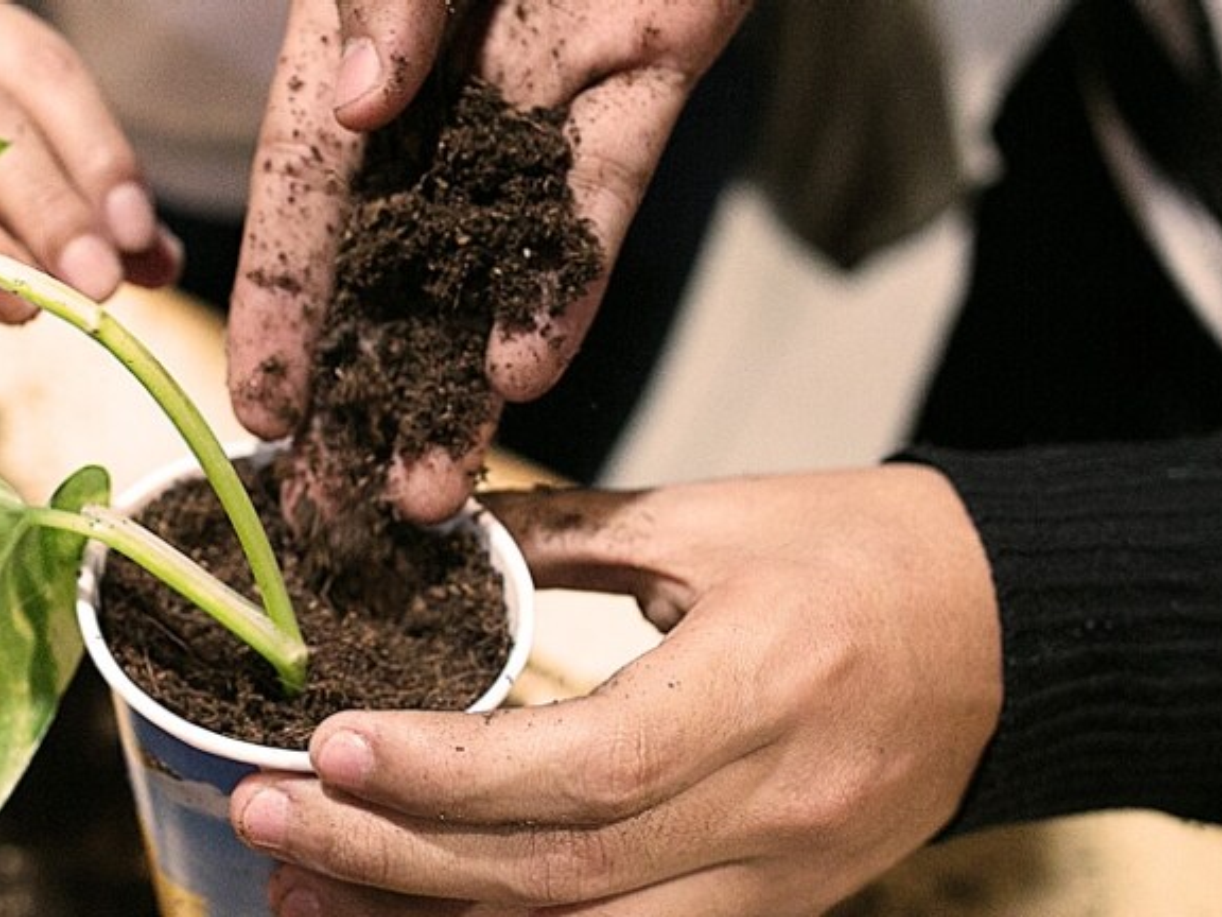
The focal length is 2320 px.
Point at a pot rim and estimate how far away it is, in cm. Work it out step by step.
Pixel: (266, 752)
Edges: (83, 629), (533, 608)
Size in the image = sqrt((533 - 83)^2 + (629 - 608)^2) = 450 px
Physical size: about 8.7 cm
Depth = focal length * physical size / size in the image = 2320 * 8.7 / 450 = 44.9 cm
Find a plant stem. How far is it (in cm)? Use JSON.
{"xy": [145, 374], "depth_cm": 42.6}
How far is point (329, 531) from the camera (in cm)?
47.1
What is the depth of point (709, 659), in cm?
43.4
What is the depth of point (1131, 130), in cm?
61.6
